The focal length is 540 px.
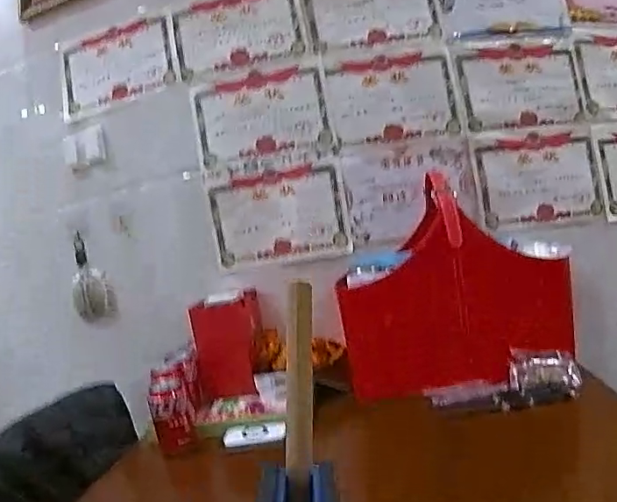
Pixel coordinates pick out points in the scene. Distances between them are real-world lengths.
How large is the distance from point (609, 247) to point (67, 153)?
121.3cm

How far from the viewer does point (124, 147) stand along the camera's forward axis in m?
1.132

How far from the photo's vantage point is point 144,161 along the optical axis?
1.129m

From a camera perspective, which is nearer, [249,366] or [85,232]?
[249,366]

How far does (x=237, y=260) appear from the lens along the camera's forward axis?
3.687 feet

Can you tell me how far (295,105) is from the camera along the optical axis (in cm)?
108.4

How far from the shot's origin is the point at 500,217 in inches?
41.55

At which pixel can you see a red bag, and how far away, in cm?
[458, 319], 87.9 cm

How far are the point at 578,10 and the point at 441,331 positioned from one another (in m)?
0.775

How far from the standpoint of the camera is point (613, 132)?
1011 millimetres

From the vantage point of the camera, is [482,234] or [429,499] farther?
[482,234]

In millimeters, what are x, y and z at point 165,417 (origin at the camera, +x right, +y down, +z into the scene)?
(-227, 257, 804)

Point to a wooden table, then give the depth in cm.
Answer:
(515, 477), 56.1 cm

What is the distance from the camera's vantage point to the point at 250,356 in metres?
0.995

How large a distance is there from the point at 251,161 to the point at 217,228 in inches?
6.17

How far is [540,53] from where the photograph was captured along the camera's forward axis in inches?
40.01

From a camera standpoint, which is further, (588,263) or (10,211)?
(10,211)

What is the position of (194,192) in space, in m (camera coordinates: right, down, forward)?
(-0.239, -0.127, 1.123)

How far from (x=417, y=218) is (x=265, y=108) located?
0.381 metres
